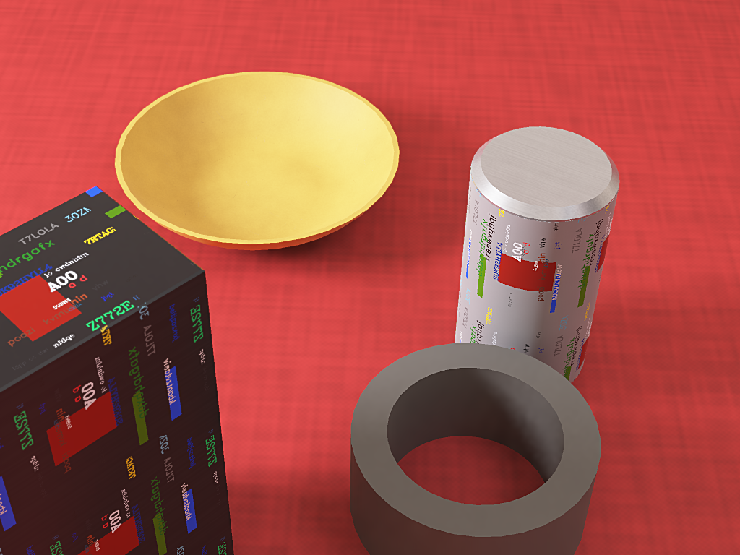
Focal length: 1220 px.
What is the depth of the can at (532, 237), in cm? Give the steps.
Physical size: about 10.5 cm
Opposite edges: (510, 348), (554, 128)
Apparent size = sqrt((554 - 510)^2 + (348 - 128)^2) = 224 px
Distance = focal length * physical size / apparent size = 1220 * 10.5 / 224 = 57.2 cm
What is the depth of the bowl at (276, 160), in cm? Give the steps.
Physical size: about 15.8 cm
Opposite edges: (115, 160), (397, 160)
Apparent size = 397 - 115 = 282 px
Distance = focal length * physical size / apparent size = 1220 * 15.8 / 282 = 68.4 cm
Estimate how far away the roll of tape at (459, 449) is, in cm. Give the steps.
Physical size: about 10.6 cm
Opposite edges: (350, 449), (600, 449)
Apparent size = 600 - 350 = 250 px
Distance = focal length * physical size / apparent size = 1220 * 10.6 / 250 = 51.7 cm
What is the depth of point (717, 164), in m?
0.745
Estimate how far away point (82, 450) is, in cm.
41.5
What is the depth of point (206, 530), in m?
0.500
